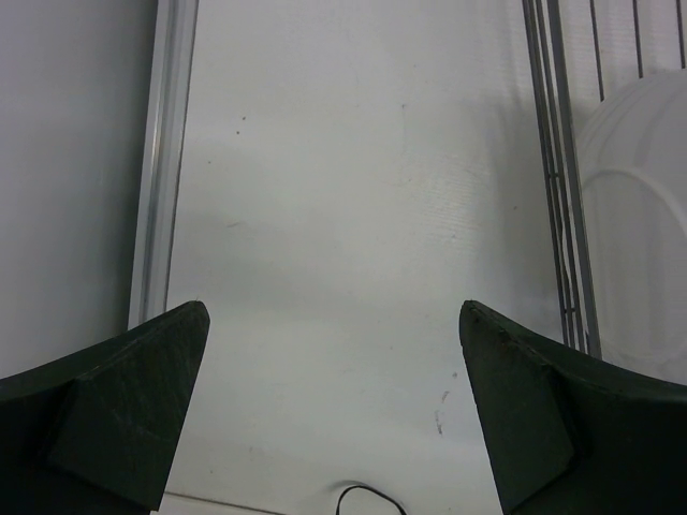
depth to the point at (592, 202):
259 millimeters
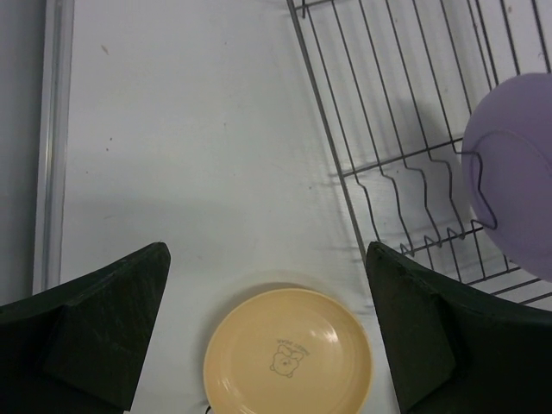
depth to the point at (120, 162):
387 millimeters
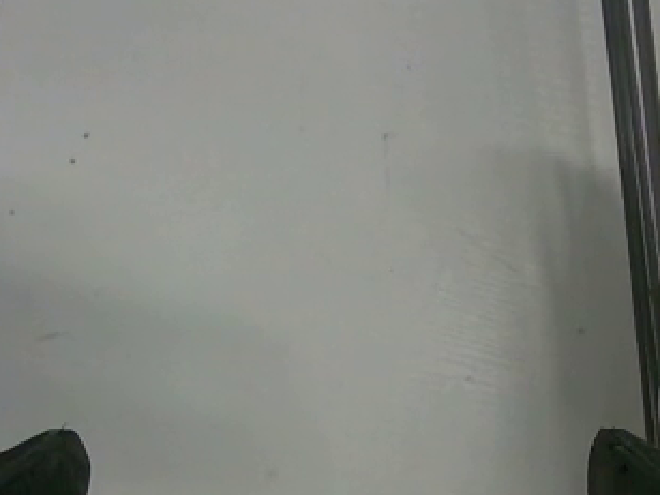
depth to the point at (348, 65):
382 millimeters
